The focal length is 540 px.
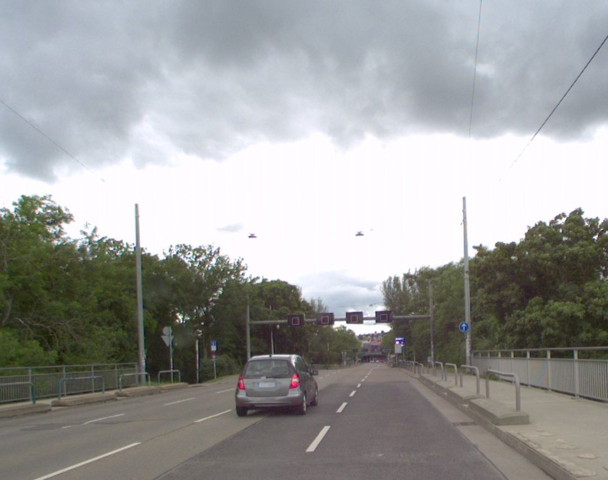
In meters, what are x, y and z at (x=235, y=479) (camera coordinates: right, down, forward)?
(-0.82, 2.88, 6.33)

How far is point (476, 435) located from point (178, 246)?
5337cm

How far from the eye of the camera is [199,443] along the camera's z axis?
920 cm

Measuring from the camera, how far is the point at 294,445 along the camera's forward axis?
865cm

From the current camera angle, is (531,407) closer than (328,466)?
No

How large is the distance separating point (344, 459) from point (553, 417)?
4.59m

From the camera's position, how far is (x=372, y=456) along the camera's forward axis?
7318mm

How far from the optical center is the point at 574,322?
70.4 feet

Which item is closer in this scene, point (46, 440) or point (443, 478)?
point (443, 478)

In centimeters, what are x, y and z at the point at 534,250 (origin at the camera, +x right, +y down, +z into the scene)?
(1025, 36, 2298)

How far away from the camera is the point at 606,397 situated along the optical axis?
10.9m

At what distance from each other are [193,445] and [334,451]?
8.57ft

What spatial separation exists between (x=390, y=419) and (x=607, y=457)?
626 centimetres

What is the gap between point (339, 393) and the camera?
2130cm

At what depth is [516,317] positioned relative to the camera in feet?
80.7

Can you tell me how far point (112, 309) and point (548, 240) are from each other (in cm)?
3069

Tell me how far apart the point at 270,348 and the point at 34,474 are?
67.8 metres

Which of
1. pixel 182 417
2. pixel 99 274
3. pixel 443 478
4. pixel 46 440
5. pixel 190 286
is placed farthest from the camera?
pixel 190 286

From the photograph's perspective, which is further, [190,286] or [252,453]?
[190,286]

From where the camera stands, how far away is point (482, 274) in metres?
29.5

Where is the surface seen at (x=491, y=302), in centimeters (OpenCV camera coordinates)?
(996, 316, 2725)

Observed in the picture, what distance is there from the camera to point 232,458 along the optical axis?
305 inches

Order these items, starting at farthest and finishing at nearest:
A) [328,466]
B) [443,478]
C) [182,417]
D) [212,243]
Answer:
[212,243] → [182,417] → [328,466] → [443,478]
